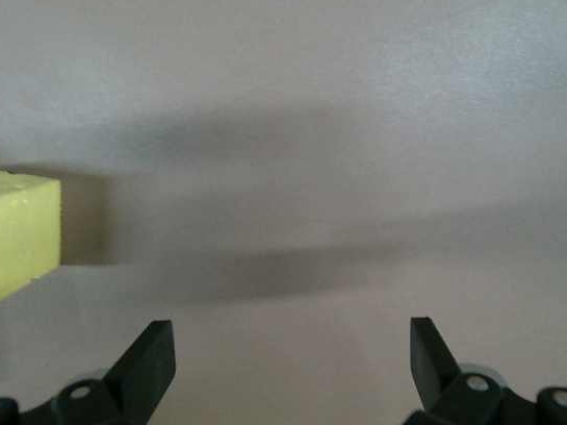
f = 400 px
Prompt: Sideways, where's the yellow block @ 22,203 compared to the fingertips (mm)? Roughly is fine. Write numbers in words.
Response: left by one hundred fifty-six millimetres

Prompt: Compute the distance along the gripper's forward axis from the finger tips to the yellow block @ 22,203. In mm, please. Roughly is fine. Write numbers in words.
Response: sixty-six millimetres

